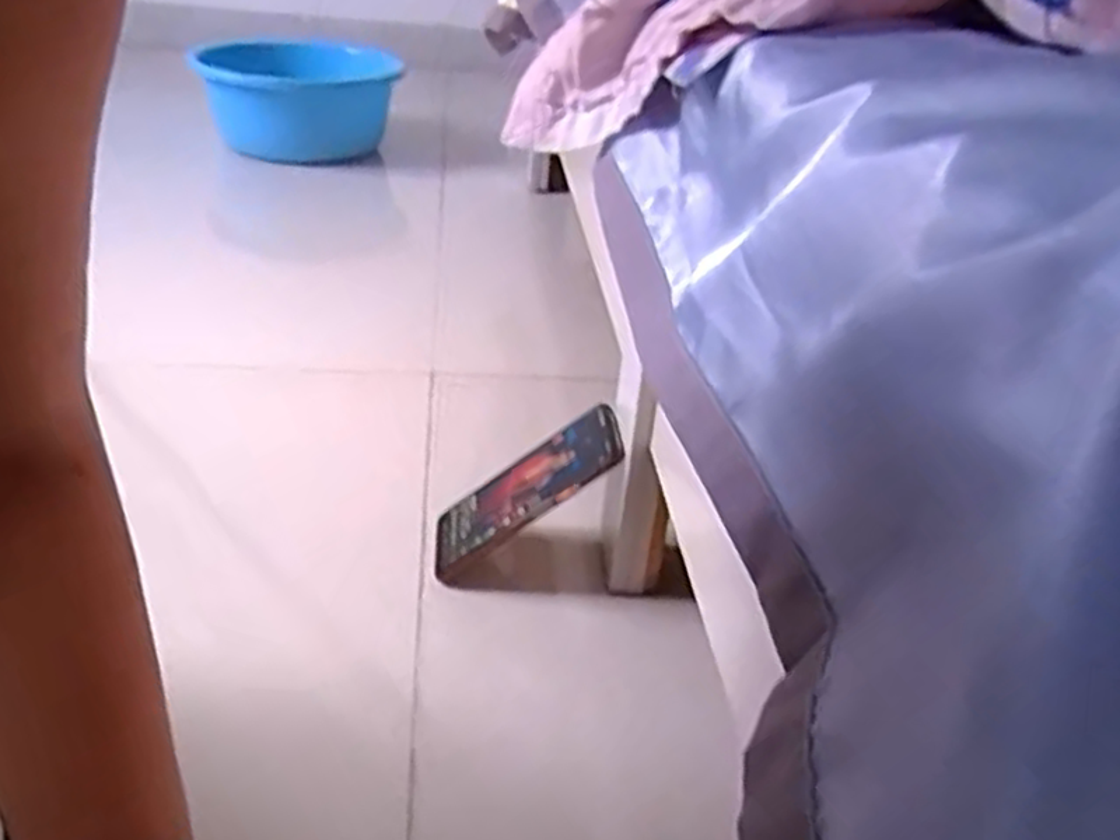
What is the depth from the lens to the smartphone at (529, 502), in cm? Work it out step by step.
Edge pixels: (435, 556), (618, 425)
True span across the line of sight ≈ 16.4 cm
Apparent span = √((618 - 435)² + (556 - 425)²) = 225 px
Focal length ≈ 940 px
Distance from the camera = focal length × true span / apparent span = 940 × 16.4 / 225 = 68.5 cm
